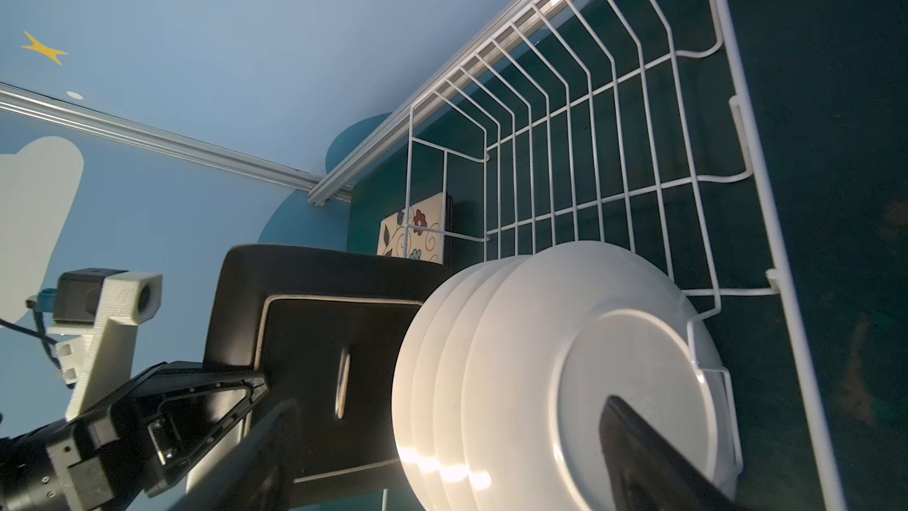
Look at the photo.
<question>How much approach distance remains between the fingertips and the white holder near (107, 322) (mm)?</question>
<answer>106mm.</answer>
<question>Is the white holder near (107, 322) rightward of where the gripper currently is? True or false?</question>
<answer>False.</answer>
